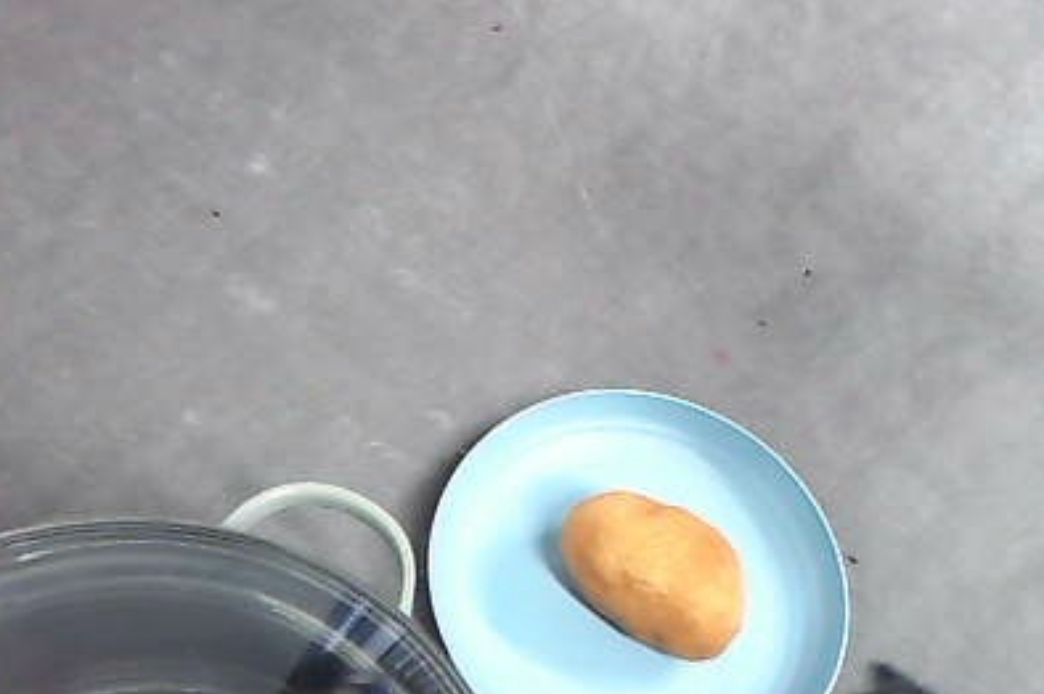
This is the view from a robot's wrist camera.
Width-wise, the potato at (653, 573) comes in at 6.2 centimetres.
The span of the potato at (653, 573) along its longest direction is 9.1 centimetres.
The plate at (528, 650) is at a depth of 54.2 centimetres.
